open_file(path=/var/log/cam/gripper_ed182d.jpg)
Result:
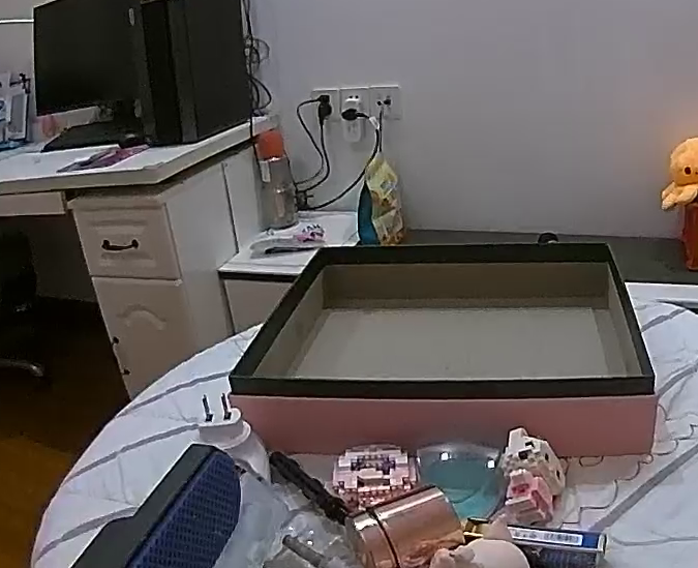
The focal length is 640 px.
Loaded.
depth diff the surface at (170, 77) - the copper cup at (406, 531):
4 feet.
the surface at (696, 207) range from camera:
4 feet.
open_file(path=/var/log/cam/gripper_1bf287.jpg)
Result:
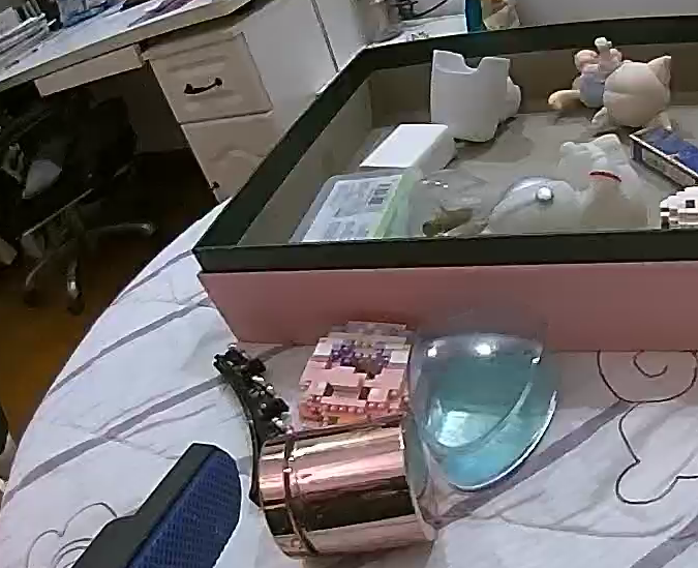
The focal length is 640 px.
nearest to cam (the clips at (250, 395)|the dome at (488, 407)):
The dome.
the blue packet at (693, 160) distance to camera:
1 foot.
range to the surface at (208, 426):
1 foot.
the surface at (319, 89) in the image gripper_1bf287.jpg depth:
5 feet.
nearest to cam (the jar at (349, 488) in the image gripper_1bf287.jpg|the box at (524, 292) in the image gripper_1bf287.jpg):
The jar.
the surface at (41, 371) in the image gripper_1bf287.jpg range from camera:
6 feet.
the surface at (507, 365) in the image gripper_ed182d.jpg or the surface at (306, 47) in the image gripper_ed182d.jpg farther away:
The surface at (306, 47) in the image gripper_ed182d.jpg.
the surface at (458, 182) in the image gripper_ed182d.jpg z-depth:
5 feet.
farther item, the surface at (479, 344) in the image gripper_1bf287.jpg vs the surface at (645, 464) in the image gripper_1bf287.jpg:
The surface at (479, 344) in the image gripper_1bf287.jpg.
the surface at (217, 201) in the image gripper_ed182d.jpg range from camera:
5 feet.
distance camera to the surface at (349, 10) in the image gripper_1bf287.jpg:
5 feet.
